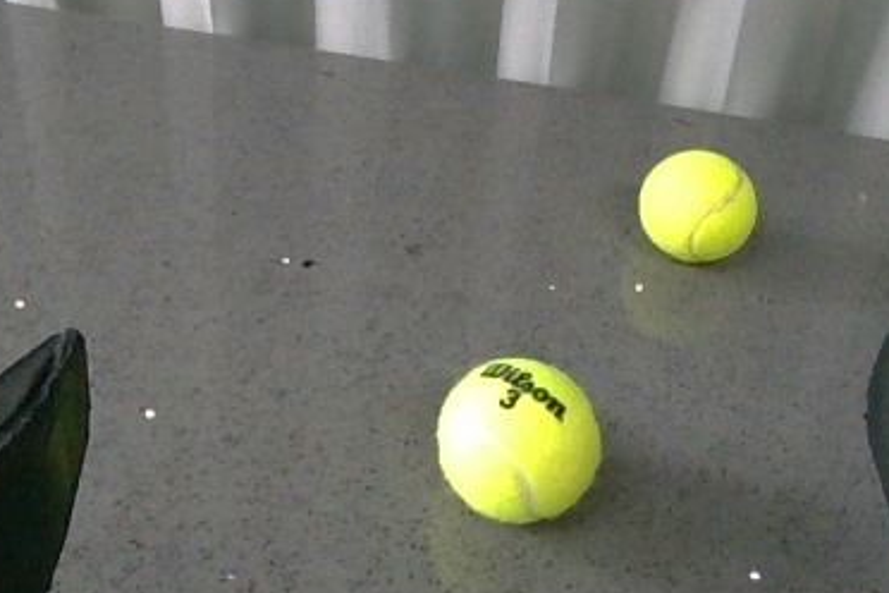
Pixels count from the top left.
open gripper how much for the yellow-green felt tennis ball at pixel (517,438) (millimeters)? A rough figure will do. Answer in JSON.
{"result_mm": 67}
